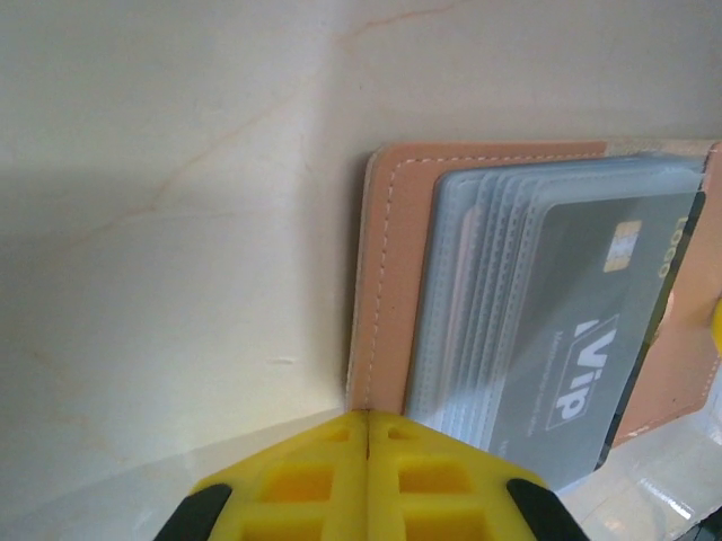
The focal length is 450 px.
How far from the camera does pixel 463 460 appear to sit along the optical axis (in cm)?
7.0

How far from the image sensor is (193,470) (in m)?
0.080

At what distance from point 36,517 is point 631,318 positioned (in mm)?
124

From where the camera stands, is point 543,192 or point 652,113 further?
point 652,113

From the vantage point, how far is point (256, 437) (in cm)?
8.4

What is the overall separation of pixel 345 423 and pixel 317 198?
0.043 m

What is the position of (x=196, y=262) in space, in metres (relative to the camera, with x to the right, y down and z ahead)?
(-0.024, -0.001, 0.066)

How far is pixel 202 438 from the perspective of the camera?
3.07 inches

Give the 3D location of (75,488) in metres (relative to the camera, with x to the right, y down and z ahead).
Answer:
(-0.046, 0.035, 0.070)

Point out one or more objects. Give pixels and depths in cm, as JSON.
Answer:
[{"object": "grey-blue credit card", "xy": [587, 339], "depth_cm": 10.1}]

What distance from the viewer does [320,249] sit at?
0.075m

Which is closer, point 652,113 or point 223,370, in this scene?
point 223,370

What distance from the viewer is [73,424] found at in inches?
2.59

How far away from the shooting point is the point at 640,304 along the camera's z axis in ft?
0.345

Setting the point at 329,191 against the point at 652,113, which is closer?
the point at 329,191

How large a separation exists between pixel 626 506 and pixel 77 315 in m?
0.248

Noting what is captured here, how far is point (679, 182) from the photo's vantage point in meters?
0.093

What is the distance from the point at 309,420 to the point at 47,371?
0.046m
